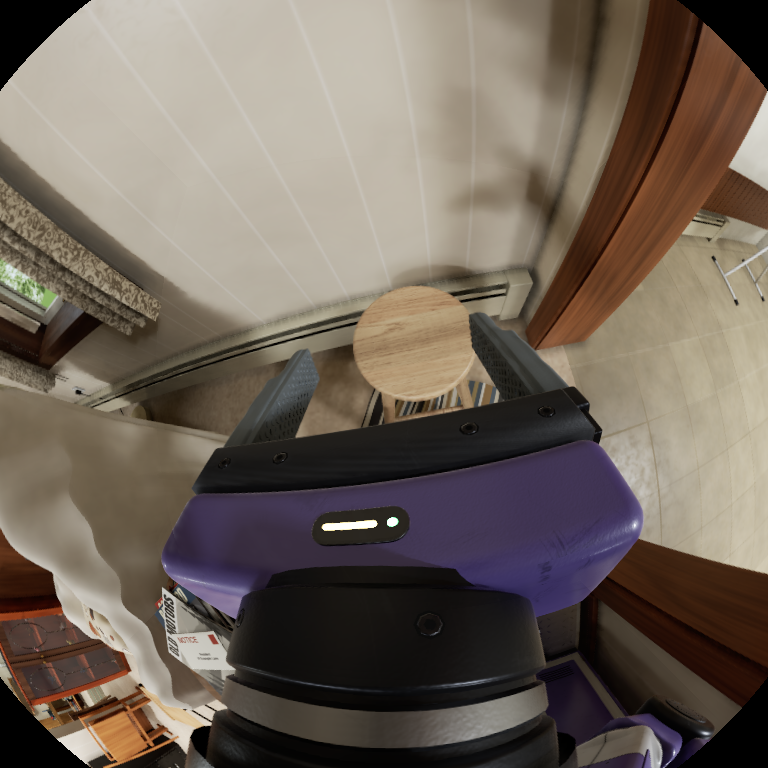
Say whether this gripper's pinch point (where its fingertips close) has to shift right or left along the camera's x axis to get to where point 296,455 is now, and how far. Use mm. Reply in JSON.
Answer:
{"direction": "left", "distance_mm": 28}

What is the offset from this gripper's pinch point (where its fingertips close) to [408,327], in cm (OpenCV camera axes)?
(5.3, -10.8, 48.4)

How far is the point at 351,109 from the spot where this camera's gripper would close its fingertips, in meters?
0.491

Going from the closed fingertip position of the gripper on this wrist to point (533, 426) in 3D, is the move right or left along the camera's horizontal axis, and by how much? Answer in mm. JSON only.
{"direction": "right", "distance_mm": 31}

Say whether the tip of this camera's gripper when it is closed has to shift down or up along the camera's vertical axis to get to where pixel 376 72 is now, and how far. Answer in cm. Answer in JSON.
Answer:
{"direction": "up", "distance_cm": 48.7}

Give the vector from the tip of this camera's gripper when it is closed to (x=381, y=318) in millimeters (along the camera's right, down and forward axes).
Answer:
(-10, -134, 503)

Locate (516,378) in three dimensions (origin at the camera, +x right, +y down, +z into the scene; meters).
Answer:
(0.051, -0.002, 0.104)

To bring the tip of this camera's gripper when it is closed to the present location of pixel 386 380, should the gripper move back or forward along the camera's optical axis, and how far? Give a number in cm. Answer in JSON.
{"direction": "forward", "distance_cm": 45.4}

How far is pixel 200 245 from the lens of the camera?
0.576m

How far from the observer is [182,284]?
0.685 metres

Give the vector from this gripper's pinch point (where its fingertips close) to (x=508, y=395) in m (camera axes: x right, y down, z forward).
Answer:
(0.050, 0.028, -0.066)

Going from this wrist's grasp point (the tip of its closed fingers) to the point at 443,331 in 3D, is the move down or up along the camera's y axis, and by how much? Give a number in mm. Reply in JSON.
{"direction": "up", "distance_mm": 97}

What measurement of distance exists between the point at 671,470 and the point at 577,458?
1.443 metres

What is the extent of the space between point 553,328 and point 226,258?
101.7 centimetres

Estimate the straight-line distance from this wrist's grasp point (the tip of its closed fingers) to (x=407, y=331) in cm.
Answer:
49.4

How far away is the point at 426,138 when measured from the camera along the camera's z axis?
0.424 m

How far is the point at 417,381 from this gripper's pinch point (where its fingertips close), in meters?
0.447

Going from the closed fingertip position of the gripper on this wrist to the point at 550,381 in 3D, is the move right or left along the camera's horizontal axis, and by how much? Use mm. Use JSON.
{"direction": "right", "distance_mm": 55}

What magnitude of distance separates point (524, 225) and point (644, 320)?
2.922 ft

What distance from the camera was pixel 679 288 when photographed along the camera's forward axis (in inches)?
37.33
